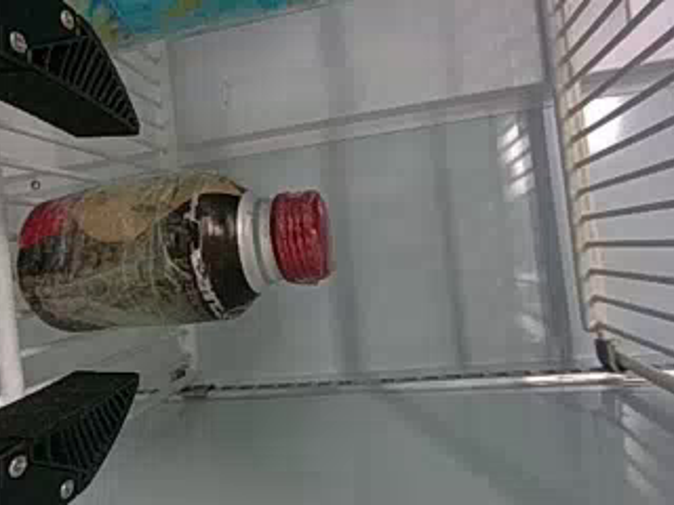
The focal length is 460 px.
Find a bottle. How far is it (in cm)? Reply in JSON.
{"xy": [150, 251], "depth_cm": 17.4}
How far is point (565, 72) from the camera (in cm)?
28.6
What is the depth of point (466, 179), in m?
0.33
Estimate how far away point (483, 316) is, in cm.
32.5
